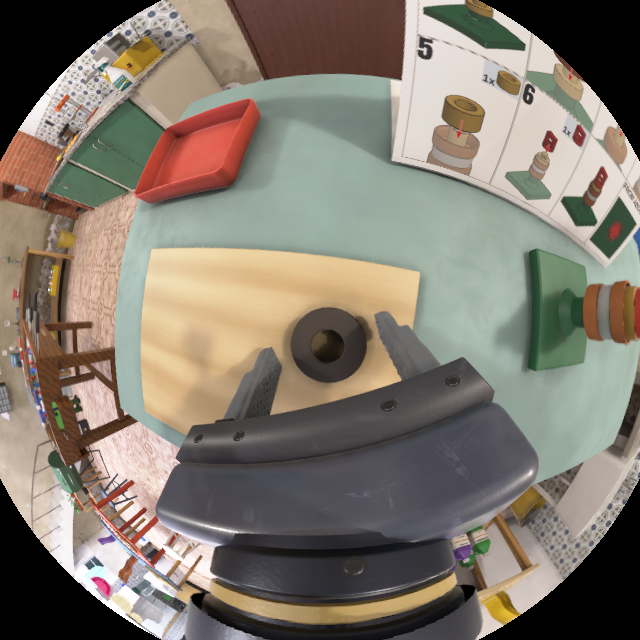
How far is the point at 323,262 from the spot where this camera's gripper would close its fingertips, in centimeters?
6.6

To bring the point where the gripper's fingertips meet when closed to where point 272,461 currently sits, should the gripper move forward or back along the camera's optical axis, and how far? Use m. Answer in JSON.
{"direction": "back", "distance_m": 0.103}

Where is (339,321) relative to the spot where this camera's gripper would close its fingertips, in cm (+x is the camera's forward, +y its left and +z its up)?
(-0.1, -1.0, 1.5)

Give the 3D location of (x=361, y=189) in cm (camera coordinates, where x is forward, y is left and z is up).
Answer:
(17.4, -3.9, 12.2)

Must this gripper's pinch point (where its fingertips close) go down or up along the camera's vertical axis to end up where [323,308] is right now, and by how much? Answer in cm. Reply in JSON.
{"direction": "up", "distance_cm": 2.5}

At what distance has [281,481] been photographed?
4.3cm

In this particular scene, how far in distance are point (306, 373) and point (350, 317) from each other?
53mm

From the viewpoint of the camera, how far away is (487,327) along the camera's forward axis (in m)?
0.16

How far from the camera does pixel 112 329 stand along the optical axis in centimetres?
130.5

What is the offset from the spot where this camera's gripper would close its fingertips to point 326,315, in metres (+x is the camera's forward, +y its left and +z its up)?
(0.001, -0.001, 0.019)

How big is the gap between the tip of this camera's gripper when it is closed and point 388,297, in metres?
0.06

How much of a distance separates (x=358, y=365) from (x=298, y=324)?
5.4 cm

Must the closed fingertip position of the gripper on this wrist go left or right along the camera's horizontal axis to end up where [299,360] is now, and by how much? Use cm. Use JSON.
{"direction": "left", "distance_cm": 2.0}

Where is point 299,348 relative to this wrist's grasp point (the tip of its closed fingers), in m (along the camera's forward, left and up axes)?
(0.004, 0.019, -0.005)

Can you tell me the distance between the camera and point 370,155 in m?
0.17

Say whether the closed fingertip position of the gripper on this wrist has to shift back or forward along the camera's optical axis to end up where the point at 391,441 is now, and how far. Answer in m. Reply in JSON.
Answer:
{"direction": "back", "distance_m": 0.110}

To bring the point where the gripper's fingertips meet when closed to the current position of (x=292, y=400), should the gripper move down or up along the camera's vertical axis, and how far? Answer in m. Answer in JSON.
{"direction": "down", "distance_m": 0.055}

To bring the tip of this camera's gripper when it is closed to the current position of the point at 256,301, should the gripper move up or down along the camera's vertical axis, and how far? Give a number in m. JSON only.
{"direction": "up", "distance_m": 0.032}

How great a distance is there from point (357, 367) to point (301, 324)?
0.05 m

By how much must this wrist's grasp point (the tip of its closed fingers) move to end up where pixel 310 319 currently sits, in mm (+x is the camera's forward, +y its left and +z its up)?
(2, 11, 17)
